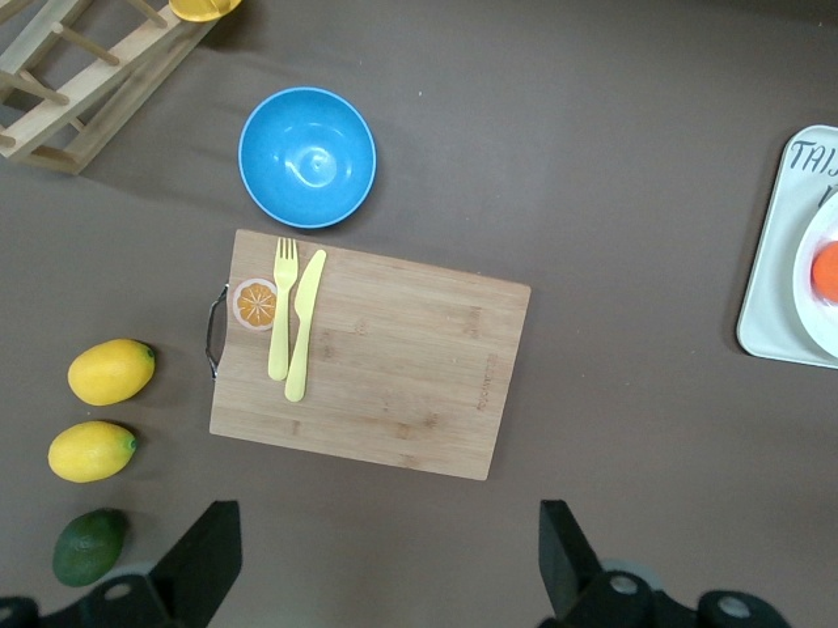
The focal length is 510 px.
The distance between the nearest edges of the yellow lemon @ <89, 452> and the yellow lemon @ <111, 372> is 31 mm.
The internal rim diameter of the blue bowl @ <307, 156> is 126 mm.
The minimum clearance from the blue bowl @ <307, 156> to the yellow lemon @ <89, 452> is 294 mm.
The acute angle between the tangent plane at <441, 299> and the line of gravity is 90°.
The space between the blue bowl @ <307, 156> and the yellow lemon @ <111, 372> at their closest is 202 mm.
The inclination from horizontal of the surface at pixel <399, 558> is 0°.
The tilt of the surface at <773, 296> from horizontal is 1°.
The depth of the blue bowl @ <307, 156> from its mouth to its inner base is 39 mm.
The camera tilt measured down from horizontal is 81°.
